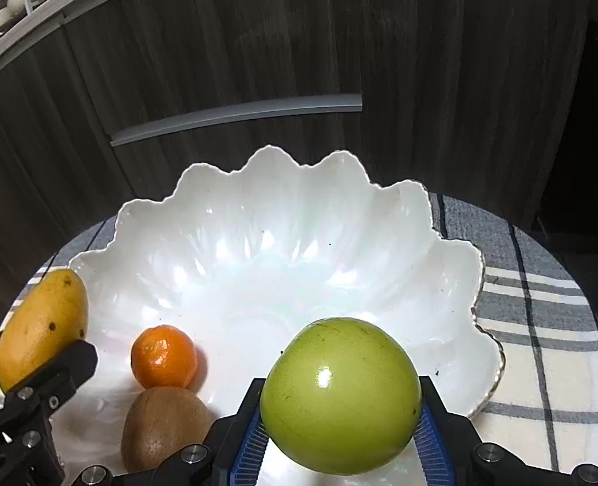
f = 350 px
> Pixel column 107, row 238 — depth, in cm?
about 36.3 cm
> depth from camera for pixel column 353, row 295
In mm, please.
about 239 mm
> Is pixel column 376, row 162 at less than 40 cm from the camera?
no
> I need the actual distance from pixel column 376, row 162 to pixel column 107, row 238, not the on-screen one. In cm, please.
about 54.4 cm
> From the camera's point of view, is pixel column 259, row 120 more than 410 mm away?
yes
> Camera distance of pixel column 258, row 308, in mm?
about 254 mm
